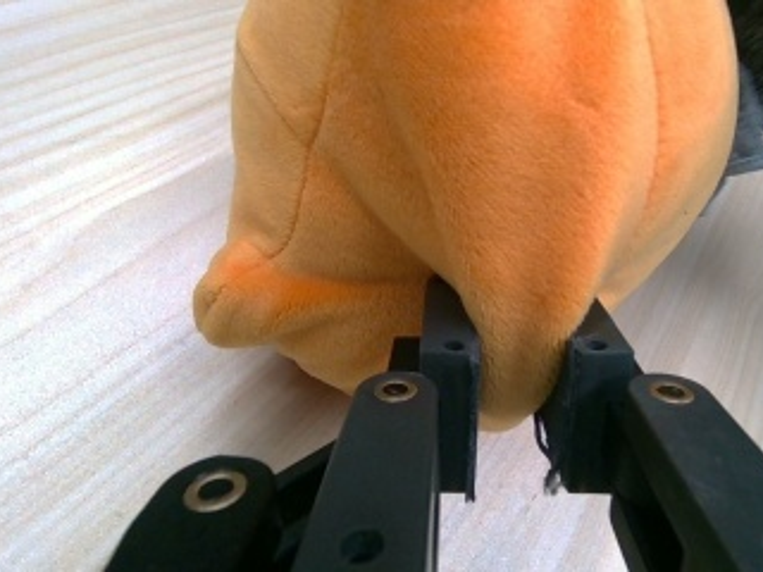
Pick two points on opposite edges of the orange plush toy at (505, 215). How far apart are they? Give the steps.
Physical size ≈ 8.8 cm
Opposite edges: (230, 215), (695, 215)
Size in pixels = 695 - 230 = 465 px
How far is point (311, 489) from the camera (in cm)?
6.7
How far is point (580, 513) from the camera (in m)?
0.15
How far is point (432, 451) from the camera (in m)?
0.06
